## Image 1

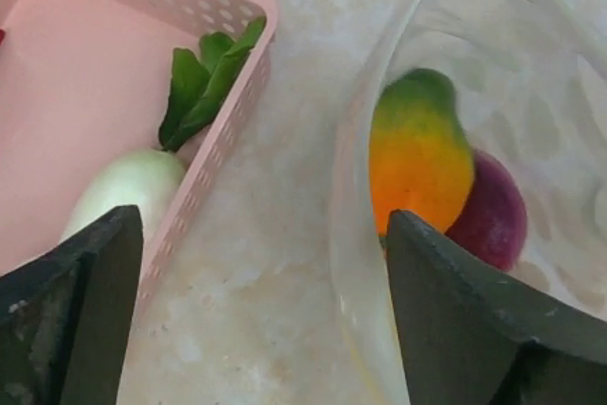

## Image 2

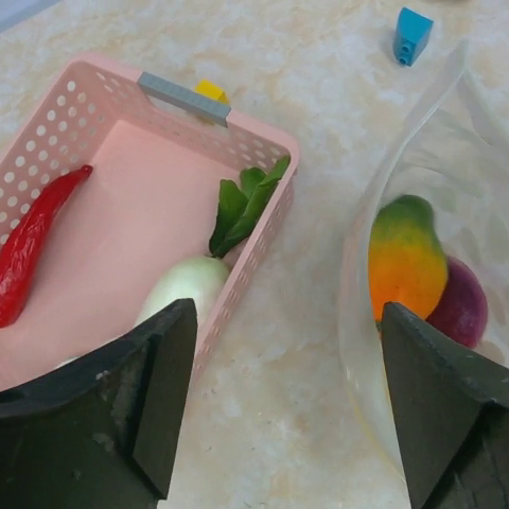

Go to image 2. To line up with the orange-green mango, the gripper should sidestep right.
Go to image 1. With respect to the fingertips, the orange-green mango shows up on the right side of the frame.
